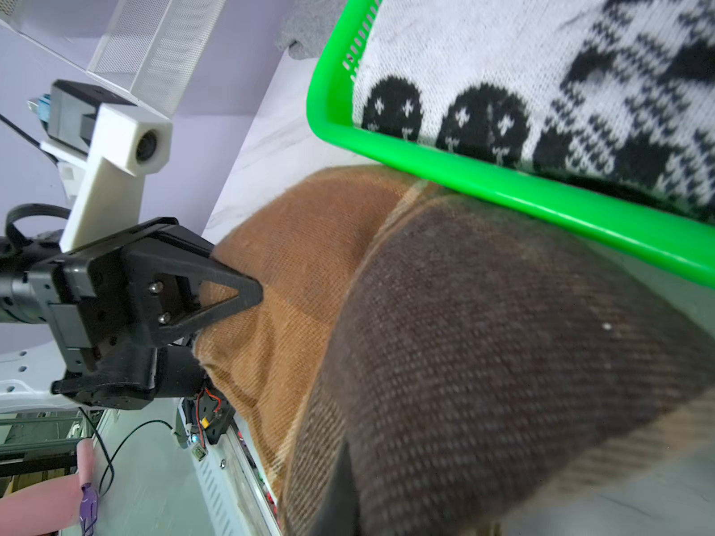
Operator: Estimate the camera's range to pixel (546, 215).
Robot: 0.123 metres.
Operator: How far does the camera sit from pixel (142, 417)?
Robot: 0.573 metres.
Operator: So how far away from us is pixel (241, 384) in this picture?
Robot: 0.200 metres.
Operator: please estimate depth for pixel (296, 91)
Robot: 0.544 metres.
Operator: How far does the camera sit from pixel (224, 308)?
Robot: 0.213 metres.
